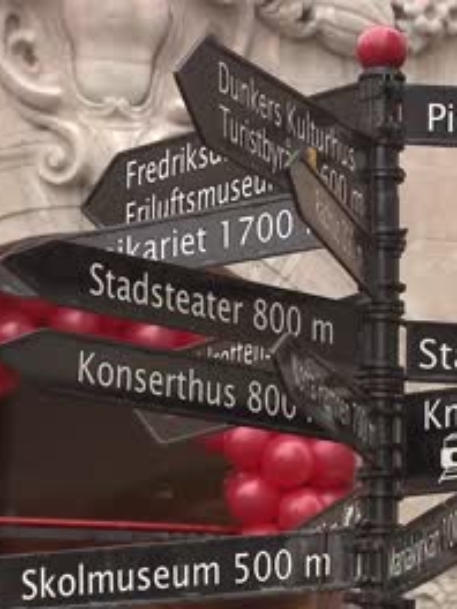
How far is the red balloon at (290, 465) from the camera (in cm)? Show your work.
Opposite edges: (287, 434), (287, 489)
Real size ≈ 25.8 cm
Size in the image = 489 − 434 = 55 px
Focal length ≈ 2540 px
Distance = focal length × real size ÷ size in the image = 2540 × 25.8 ÷ 55 = 1191.5 cm
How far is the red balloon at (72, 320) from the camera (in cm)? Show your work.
Opposite edges: (49, 316), (102, 325)
Real size ≈ 25.2 cm
Size in the image = √((102 − 49)² + (325 − 316)²) = 54 px
Distance = focal length × real size ÷ size in the image = 2540 × 25.2 ÷ 54 = 1185.3 cm
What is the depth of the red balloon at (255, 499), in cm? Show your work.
Opposite edges: (225, 497), (279, 497)
Real size ≈ 25.6 cm
Size in the image = 279 − 225 = 54 px
Distance = focal length × real size ÷ size in the image = 2540 × 25.6 ÷ 54 = 1204.1 cm
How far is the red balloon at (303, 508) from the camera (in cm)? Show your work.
Opposite edges: (277, 522), (321, 500)
Real size ≈ 23.0 cm
Size in the image = √((321 − 277)² + (522 − 500)²) = 49 px
Distance = focal length × real size ÷ size in the image = 2540 × 23.0 ÷ 49 = 1192.2 cm
